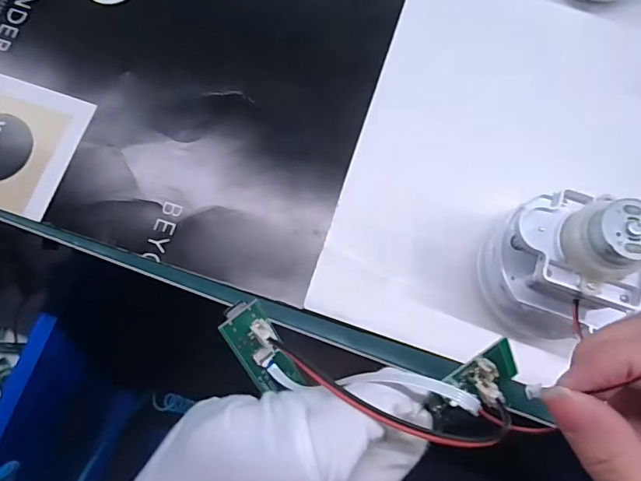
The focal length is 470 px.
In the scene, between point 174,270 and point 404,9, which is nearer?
point 174,270

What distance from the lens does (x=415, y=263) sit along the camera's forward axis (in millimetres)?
255

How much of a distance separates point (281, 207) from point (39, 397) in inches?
12.91

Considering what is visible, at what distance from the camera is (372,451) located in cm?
15.2

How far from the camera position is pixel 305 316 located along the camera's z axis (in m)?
0.246

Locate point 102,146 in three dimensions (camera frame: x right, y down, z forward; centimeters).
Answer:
(-12.5, -5.4, 26.8)

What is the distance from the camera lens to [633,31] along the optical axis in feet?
0.939

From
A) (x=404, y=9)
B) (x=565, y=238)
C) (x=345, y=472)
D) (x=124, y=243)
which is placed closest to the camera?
(x=345, y=472)

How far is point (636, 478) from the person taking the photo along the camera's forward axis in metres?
0.133

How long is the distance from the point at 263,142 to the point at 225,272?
0.262 ft

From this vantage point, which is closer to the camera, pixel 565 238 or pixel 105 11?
pixel 565 238

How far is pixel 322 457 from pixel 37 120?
0.824 ft

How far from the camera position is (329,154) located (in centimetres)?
27.1

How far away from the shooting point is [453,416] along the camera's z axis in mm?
178

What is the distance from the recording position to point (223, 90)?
281 mm

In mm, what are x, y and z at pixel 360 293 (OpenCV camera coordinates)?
(22, 28, 250)

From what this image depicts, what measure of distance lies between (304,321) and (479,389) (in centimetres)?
9.9

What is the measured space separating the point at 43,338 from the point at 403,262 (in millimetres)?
340

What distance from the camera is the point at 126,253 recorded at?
255 mm

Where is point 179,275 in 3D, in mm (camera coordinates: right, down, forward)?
(-77, 19, 253)

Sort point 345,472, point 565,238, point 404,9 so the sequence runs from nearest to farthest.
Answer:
point 345,472, point 565,238, point 404,9

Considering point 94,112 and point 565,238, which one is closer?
point 565,238

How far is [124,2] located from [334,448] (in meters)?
0.295
